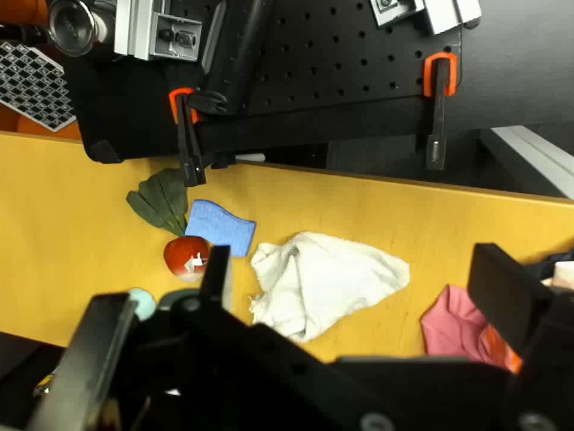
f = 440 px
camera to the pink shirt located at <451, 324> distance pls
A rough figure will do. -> 0.70 metres
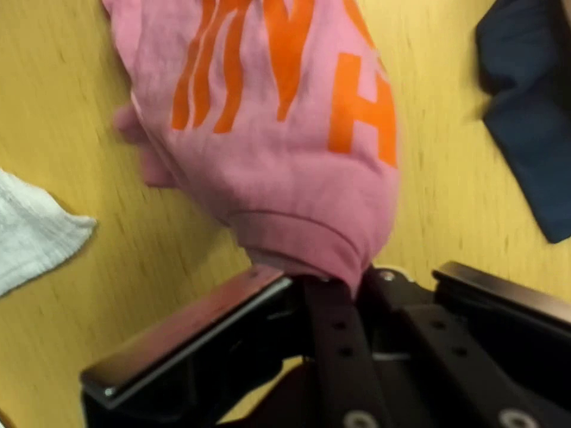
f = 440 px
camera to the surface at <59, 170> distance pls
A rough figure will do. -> 0.30 metres
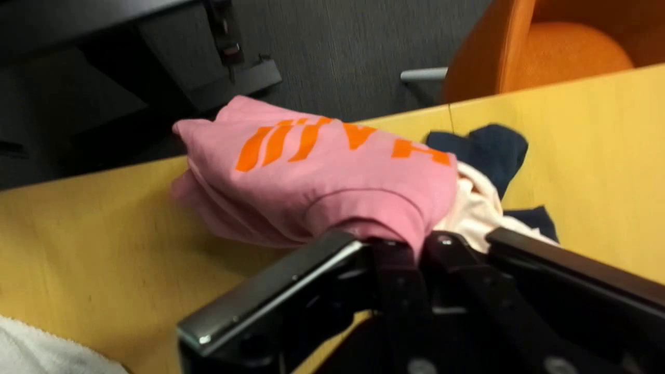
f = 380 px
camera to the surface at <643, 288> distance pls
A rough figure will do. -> 0.10 metres
